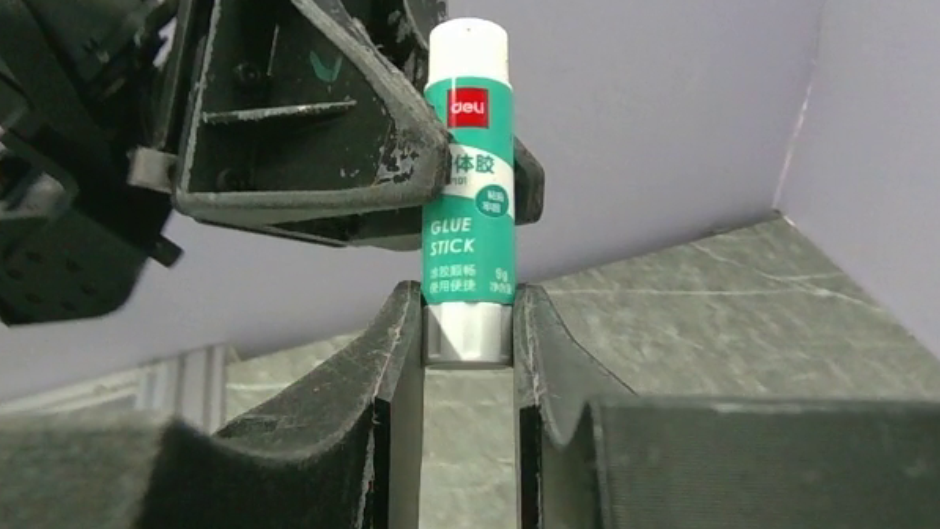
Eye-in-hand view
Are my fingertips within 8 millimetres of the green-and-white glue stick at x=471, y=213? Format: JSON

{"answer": false}

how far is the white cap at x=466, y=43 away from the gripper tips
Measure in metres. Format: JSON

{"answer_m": 0.057}

